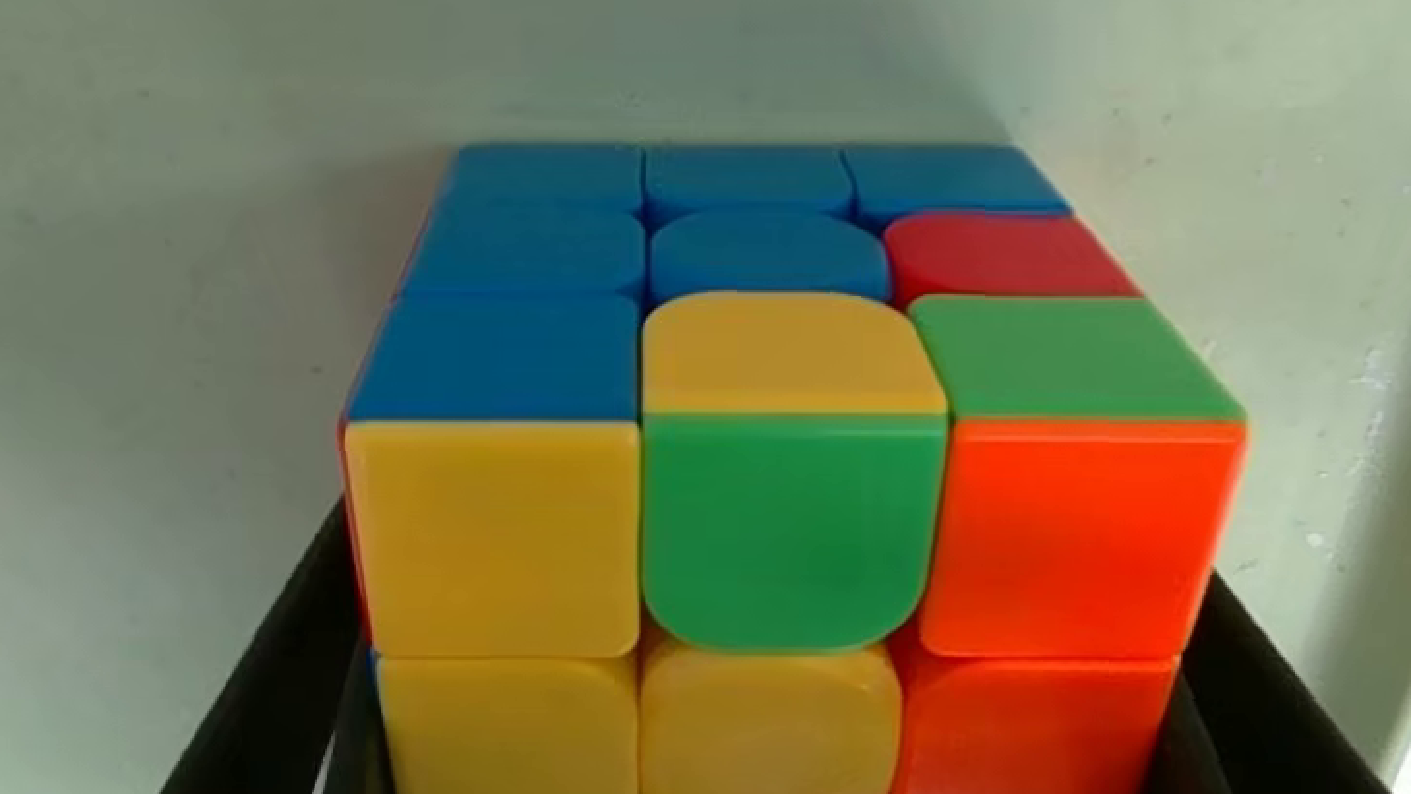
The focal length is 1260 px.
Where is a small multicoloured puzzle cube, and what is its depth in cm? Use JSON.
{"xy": [790, 434], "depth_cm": 8.1}
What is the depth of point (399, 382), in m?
0.09
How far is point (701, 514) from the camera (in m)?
0.08
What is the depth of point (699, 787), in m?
0.10
